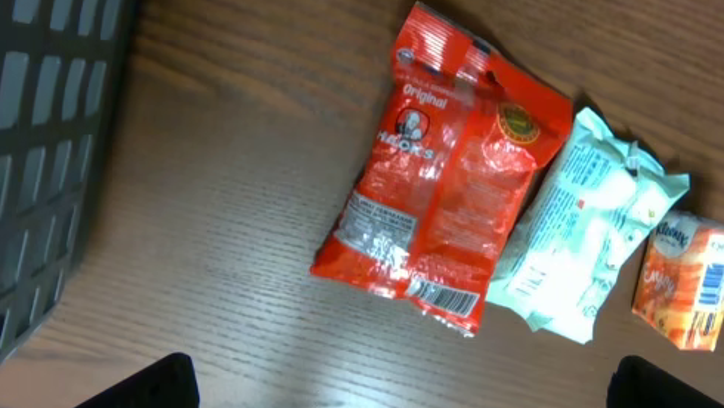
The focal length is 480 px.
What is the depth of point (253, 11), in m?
0.269
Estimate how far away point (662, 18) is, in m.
0.288
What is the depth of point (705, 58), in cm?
29.5
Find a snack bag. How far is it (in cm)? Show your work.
Pixel: (476, 121)
Opposite edges: (400, 297), (496, 50)
Apparent size = √((496 − 400)² + (297 − 50)²) = 265 px
Real size ≈ 15.1 cm
Distance from the camera = focal length × real size ÷ apparent size = 480 × 15.1 ÷ 265 = 27.4 cm
